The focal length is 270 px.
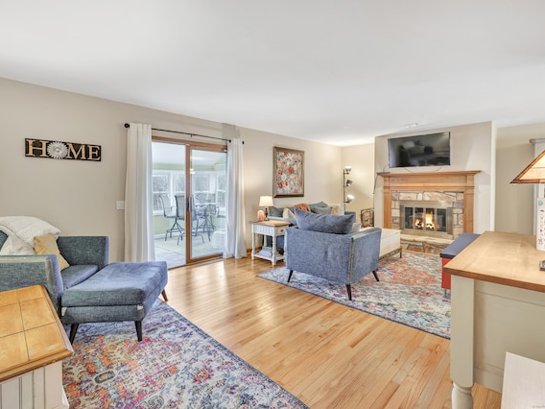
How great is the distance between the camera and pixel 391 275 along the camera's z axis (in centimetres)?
394

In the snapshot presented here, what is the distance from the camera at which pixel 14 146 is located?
278 centimetres

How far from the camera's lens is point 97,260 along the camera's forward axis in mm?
2717

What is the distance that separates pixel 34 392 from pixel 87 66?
267 centimetres

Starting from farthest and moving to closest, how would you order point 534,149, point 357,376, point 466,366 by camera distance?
point 534,149 → point 357,376 → point 466,366

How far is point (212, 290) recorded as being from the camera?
10.9 feet

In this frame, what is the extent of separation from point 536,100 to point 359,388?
4368 mm

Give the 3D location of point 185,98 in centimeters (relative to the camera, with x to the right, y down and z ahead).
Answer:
(-110, -134, 343)

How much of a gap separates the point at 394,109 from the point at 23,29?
422cm

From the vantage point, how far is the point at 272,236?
4.68 metres

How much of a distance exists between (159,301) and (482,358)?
278cm

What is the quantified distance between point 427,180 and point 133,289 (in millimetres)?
5525

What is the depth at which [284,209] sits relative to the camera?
5209mm

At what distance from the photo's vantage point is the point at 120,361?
1942 mm

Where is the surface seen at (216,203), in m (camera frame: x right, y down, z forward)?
(-1.00, -0.03, 4.83)

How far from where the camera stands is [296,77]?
2868 mm

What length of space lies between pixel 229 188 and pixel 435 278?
10.9ft

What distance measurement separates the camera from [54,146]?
301cm

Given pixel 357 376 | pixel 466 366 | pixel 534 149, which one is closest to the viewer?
pixel 466 366

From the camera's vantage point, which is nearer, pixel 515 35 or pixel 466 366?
pixel 466 366

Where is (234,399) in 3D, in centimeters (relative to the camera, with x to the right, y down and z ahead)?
(-23, 116, 162)

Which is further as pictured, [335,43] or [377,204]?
[377,204]

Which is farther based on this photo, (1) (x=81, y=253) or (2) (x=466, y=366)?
(1) (x=81, y=253)
